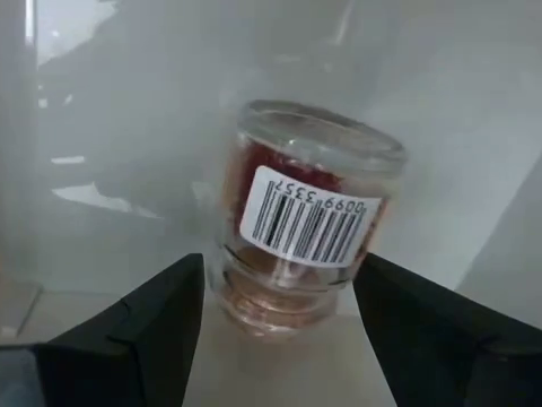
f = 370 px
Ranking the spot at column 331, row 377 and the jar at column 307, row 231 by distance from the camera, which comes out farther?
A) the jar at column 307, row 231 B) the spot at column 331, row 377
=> B
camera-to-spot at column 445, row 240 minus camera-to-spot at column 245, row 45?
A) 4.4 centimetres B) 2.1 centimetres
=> A
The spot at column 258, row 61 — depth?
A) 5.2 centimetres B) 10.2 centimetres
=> B
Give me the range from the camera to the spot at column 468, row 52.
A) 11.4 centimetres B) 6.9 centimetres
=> A
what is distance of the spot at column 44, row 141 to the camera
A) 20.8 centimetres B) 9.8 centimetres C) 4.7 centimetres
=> B
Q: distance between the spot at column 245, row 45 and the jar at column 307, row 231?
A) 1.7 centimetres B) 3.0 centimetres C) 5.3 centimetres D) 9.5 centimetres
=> C
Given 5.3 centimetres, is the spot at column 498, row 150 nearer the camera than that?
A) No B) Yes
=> A
